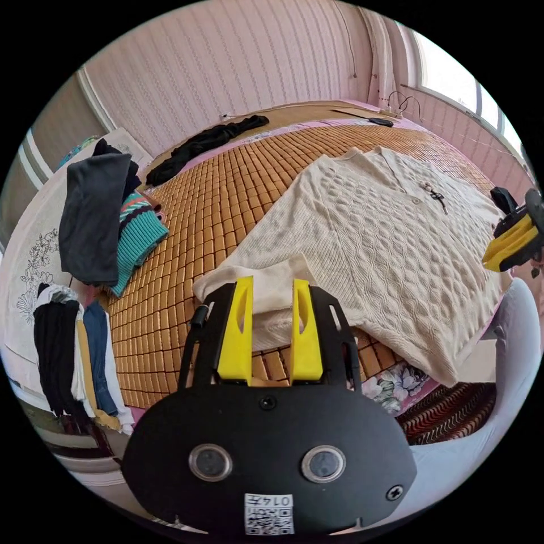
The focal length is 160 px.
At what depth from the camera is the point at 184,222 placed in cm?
40.8

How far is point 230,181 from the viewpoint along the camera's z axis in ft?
1.477

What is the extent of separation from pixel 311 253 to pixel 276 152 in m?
0.485

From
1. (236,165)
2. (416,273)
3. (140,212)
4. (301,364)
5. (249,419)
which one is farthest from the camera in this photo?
(236,165)

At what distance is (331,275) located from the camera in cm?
24.7

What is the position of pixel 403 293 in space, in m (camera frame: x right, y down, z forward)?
(0.209, 0.026, 0.205)

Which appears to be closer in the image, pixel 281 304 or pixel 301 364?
pixel 301 364

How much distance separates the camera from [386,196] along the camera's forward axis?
0.982 ft

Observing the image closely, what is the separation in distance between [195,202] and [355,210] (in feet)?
1.508

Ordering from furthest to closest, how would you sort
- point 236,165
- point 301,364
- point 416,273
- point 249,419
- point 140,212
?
1. point 236,165
2. point 140,212
3. point 416,273
4. point 301,364
5. point 249,419

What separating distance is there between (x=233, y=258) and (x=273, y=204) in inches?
6.24

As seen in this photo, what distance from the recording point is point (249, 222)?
1.129 feet

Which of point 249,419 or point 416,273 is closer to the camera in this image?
point 249,419

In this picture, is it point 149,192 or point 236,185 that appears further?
point 149,192

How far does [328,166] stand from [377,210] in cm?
20.8

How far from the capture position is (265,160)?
0.472 meters

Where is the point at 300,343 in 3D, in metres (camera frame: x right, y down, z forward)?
(0.013, 0.032, 0.074)

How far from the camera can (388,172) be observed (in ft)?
1.105

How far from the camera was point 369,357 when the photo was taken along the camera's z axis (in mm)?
191

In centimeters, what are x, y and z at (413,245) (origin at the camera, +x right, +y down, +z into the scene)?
(27.1, -6.3, 23.4)

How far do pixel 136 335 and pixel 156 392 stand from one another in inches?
5.88

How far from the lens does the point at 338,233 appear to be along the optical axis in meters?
0.278

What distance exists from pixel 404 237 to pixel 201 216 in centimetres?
49.0
